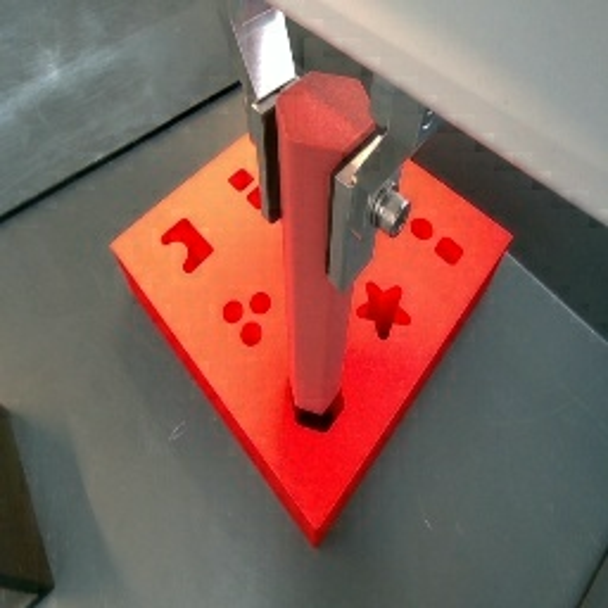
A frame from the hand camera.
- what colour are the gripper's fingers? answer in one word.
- silver
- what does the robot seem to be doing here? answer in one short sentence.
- it's putting a peg into a matching hole in a block.
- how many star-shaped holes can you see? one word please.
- one
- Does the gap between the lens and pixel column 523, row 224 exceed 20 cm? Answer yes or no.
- Yes
